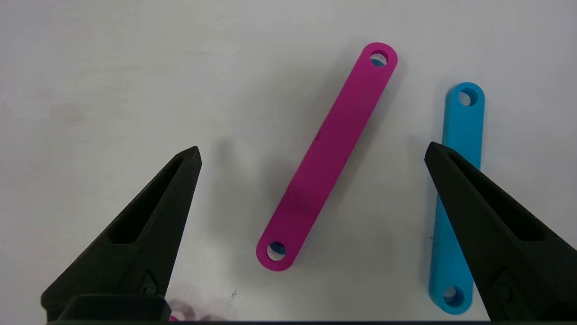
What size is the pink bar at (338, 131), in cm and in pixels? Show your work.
True span ≈ 12.9 cm
Opposite edges: (267, 267), (385, 44)
Span in the image = √((385 − 267)² + (267 − 44)²) = 252 px
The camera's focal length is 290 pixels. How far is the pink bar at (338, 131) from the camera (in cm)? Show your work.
Distance from the camera = focal length × true span / span in the image = 290 × 12.9 / 252 = 14.8 cm
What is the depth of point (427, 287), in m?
0.146
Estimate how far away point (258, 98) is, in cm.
16.4
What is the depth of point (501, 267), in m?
0.080
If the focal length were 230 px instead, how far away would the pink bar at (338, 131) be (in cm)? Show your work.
Distance from the camera = focal length × true span / span in the image = 230 × 12.9 / 252 = 11.8 cm
